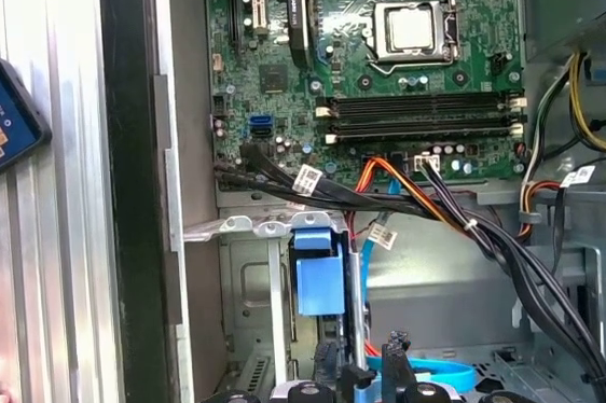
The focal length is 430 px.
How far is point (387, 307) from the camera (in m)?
0.358
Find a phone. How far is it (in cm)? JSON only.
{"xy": [18, 129], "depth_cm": 33.4}
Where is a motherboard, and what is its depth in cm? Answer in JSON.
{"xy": [363, 43], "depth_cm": 33.7}
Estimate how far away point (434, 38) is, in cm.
33.4
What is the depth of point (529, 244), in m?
0.340
